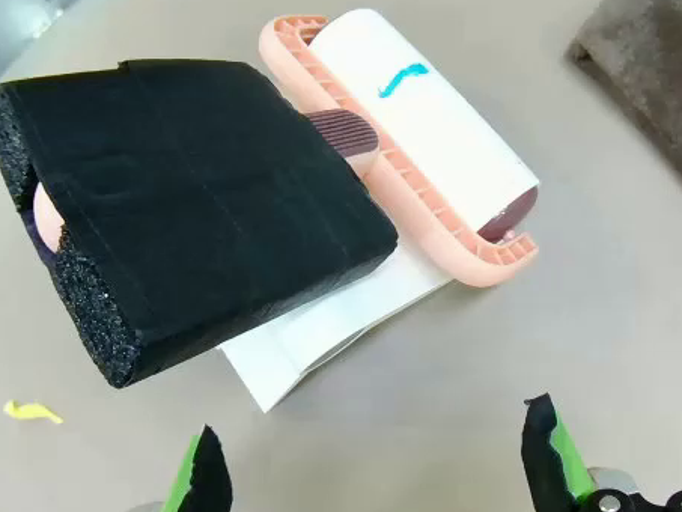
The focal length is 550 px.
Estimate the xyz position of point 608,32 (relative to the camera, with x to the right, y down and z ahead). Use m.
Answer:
(0.131, -0.108, 0.228)

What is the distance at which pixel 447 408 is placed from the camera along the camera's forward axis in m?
0.23

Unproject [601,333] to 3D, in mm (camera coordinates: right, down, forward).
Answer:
(116, 35, 224)

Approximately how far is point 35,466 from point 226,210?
234mm

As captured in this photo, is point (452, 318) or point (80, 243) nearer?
point (80, 243)

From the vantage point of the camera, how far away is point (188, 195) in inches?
4.60

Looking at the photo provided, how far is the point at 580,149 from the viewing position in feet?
0.78

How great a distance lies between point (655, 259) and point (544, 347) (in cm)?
6.8

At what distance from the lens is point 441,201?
18.4 cm

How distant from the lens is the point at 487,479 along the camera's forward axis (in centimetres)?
22.2

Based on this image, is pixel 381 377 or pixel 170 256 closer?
pixel 170 256

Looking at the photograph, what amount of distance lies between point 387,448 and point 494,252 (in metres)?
0.10

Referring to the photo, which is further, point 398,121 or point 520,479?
point 520,479

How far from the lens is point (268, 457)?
0.24 metres

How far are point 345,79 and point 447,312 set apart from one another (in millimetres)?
108

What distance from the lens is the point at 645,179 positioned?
0.23 m

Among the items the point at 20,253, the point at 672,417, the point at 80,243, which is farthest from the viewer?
the point at 20,253

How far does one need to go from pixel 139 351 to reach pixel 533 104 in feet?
0.72

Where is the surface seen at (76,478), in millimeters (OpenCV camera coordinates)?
(-139, 118, 250)

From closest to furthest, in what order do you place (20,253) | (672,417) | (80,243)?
1. (80,243)
2. (672,417)
3. (20,253)

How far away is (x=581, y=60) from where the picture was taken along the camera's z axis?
0.802 feet

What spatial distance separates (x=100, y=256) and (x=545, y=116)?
215mm

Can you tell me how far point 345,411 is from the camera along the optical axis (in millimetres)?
236
